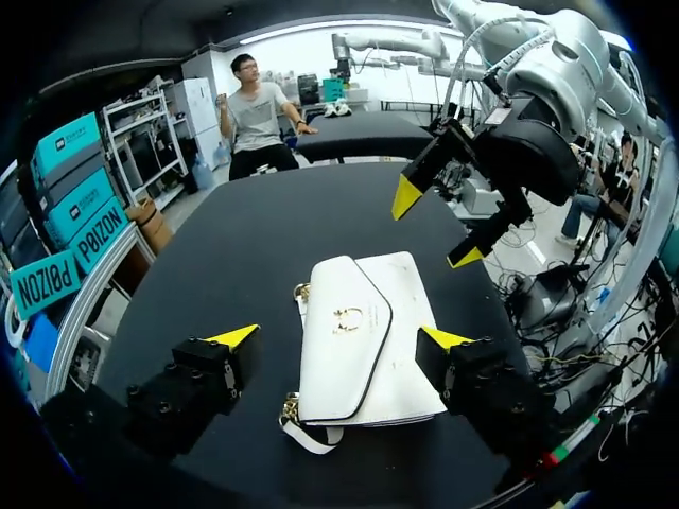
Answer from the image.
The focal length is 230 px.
How far does the bag at column 361, row 351 sit from the gold clasp at column 347, row 319?
3.9 centimeters
Depth reading at point column 275, row 243?
42.5 centimeters
Estimate the distance between the camera and the bag at column 361, row 351.
19.2 centimeters
how far away is point column 341, row 133 from the camera in this shot
114.5 centimeters
In three-dimensional space, how far apart are point column 275, row 243 and point column 497, row 116?
40.9 centimeters
